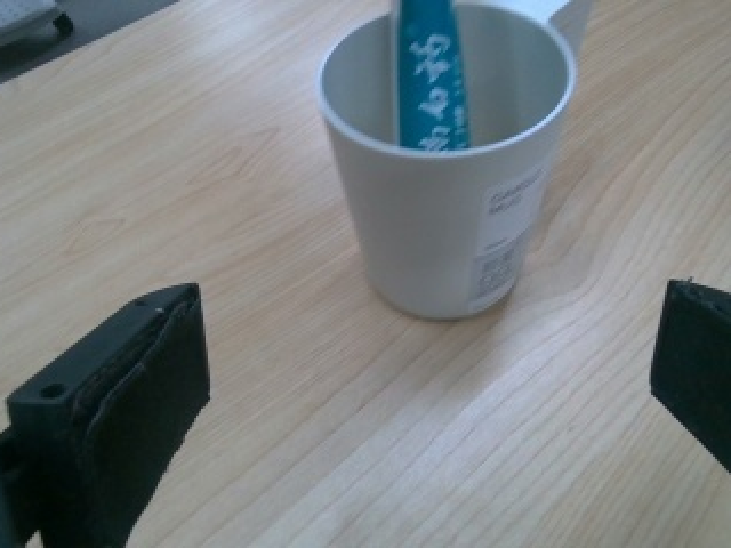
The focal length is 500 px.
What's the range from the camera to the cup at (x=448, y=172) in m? About 0.130 m from the camera.
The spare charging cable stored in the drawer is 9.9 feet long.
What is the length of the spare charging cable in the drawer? The spare charging cable is 9.9 feet long.
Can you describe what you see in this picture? A pale cup with a teal item standing inside it sits on a light wood-grain surface, with dark gripper fingers at the left and right edges.
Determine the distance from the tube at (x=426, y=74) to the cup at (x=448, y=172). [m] Roughly 0.035 m.
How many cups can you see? I can see one cup.
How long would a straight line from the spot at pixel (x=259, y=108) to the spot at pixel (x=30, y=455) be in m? Estimated: 0.275 m.
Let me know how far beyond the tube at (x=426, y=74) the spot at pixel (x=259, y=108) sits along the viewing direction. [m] Approximately 0.160 m.
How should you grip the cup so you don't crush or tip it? Gently, keeping it upright.
